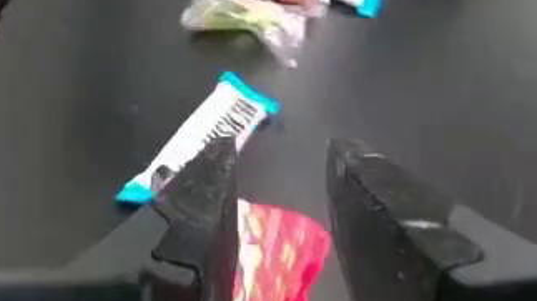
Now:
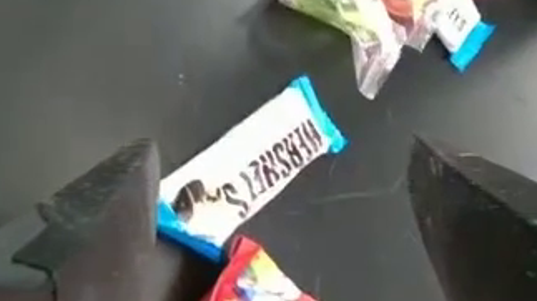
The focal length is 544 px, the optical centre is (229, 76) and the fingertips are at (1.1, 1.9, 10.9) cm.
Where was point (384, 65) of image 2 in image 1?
[294, 40]
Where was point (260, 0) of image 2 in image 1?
[183, 35]
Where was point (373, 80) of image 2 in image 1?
[289, 54]
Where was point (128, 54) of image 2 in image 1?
[92, 106]
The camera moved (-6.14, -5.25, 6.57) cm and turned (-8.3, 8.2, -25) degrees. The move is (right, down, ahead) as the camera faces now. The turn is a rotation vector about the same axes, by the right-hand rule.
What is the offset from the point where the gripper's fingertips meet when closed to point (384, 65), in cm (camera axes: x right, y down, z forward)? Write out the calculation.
Match in image 1: (294, 40)
Lens distortion: small
Corrected for the turn = (294, 40) rotated by (8.3, -8.2, 25) degrees = (245, -23)
Disparity in x = 245 - 384 = -139 px
Pixels from centre = 245 - 229 = 16 px
Depth = (focal length · move right - pixels from centre · move ahead) / disparity = (544 · (-6.14) - 16 · 6.57) / (-139) = (-3340.16 - 105.12) / (-139) = -3445.28 / (-139) = 24.8 cm
Right of the camera = (x - centre x) · depth / focal length = (384 - 229) · 24.8 / 544 = 7.1 cm
Down from the camera = (y - centre y) · depth / focal length = (65 - 76) · 24.8 / 544 = -0.5 cm
From the fingertips = (right, down, depth) - fingertips = (7.1, -0.5, 24.8) - (1.1, 1.9, 10.9) = (6.0, -2.4, 13.9) cm
If I closed now, would that point be between the fingertips? no
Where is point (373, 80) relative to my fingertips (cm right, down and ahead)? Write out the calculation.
Match in image 1: (289, 54)
Lens distortion: small
Corrected for the turn = (289, 54) rotated by (8.3, -8.2, 25) degrees = (234, -12)
Disparity in x = 234 - 373 = -139 px
Pixels from centre = 234 - 229 = 5 px
Depth = (focal length · move right - pixels from centre · move ahead) / disparity = (544 · (-6.14) - 5 · 6.57) / (-139) = (-3340.16 - 32.85) / (-139) = -3373.01 / (-139) = 24.3 cm
Right of the camera = (x - centre x) · depth / focal length = (373 - 229) · 24.3 / 544 = 6.4 cm
Down from the camera = (y - centre y) · depth / focal length = (80 - 76) · 24.3 / 544 = 0.2 cm
From the fingertips = (right, down, depth) - fingertips = (6.4, 0.2, 24.3) - (1.1, 1.9, 10.9) = (5.3, -1.7, 13.4) cm
If I closed now, would that point be between the fingertips? no
